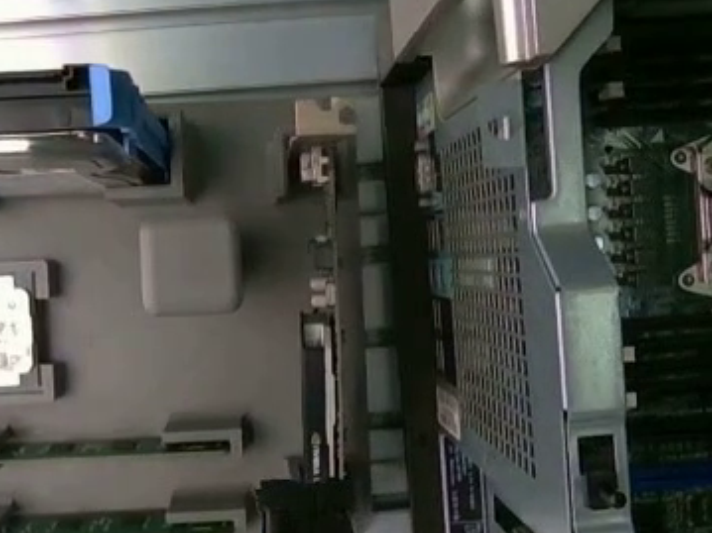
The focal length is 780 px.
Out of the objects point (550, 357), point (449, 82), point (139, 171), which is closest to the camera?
point (550, 357)

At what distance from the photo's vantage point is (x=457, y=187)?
0.991 ft

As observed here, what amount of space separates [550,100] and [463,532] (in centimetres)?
21.7

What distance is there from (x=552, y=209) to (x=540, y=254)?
15mm

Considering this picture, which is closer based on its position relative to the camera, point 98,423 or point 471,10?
point 471,10

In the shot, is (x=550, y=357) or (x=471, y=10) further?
(x=471, y=10)

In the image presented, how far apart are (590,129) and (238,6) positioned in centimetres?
17.2

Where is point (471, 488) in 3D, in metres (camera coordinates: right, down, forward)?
(0.052, 0.101, 0.363)

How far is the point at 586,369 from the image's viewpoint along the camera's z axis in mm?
211

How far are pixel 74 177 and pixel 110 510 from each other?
0.168 meters

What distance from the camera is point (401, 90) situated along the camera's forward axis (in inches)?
14.07

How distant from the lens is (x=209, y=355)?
35.6 cm

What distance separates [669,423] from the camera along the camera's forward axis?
37.2 cm

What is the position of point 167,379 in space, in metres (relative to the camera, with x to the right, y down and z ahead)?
(-0.087, 0.052, 0.354)

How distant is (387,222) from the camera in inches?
14.45

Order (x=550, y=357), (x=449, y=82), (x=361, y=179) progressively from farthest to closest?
(x=361, y=179) → (x=449, y=82) → (x=550, y=357)

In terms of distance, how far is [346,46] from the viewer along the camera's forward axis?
14.65 inches

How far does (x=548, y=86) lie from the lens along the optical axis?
226 mm

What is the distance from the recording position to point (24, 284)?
1.100ft

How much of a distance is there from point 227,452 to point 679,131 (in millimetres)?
249

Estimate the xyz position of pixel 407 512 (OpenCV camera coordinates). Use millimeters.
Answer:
(24, 117, 377)

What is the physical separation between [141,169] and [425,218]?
0.130m

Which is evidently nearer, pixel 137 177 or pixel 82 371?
pixel 137 177
